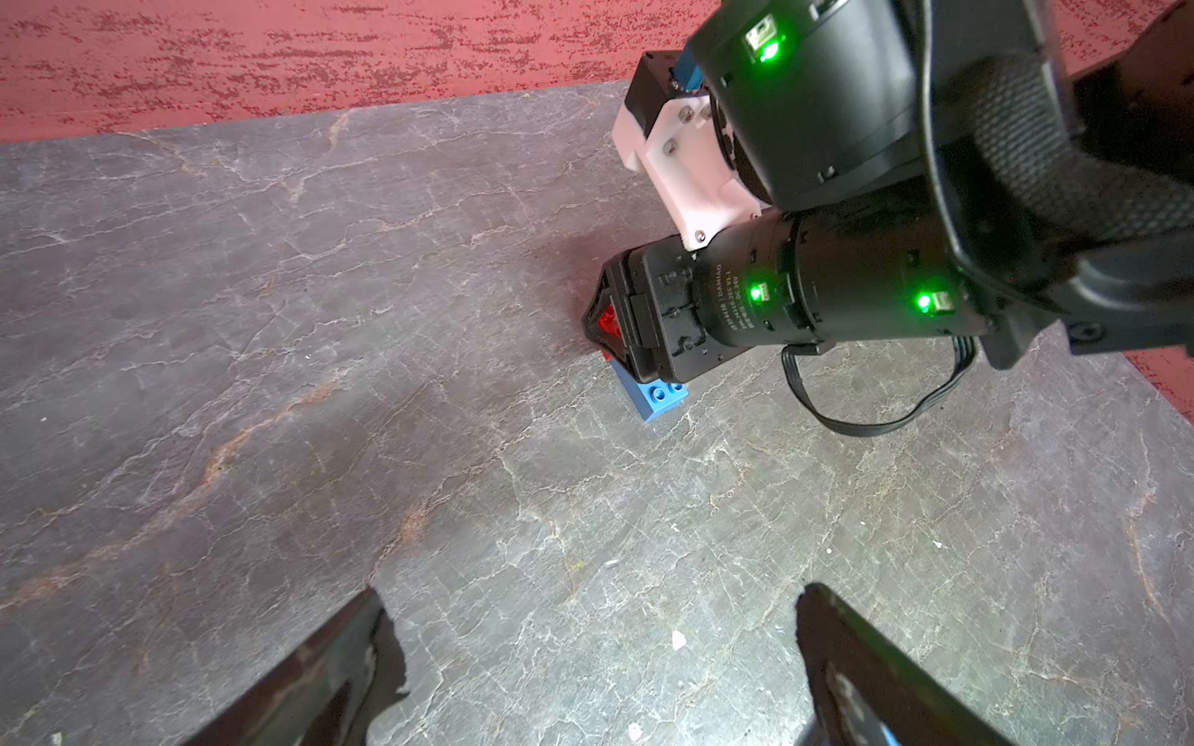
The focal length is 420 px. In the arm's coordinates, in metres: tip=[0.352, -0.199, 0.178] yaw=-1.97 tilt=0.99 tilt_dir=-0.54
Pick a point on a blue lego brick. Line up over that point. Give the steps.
Blue lego brick: at (654, 398)
Going straight down, the gripper lands at: (531, 615)
Offset right in the picture ≈ 0.073 m
Offset up in the picture ≈ 0.121 m
Picture right, in the arm's axes = (cos(yaw), sin(yaw)) = (cos(-1.97), sin(-1.97)) = (-0.389, -0.921)
Picture up, in the arm's axes = (-sin(yaw), cos(yaw)) = (0.921, -0.389)
Move = offset right × picture right + offset up × picture up = 0.073 × (-0.389, -0.921) + 0.121 × (0.921, -0.389) = (0.083, -0.114) m
Goal = tip + move = (0.352, -0.199) + (0.083, -0.114) = (0.435, -0.313) m
Length of the move = √(0.083² + (-0.114)²) = 0.141 m
Already lined up (within 0.02 m)? 0.141 ≥ 0.02, so no
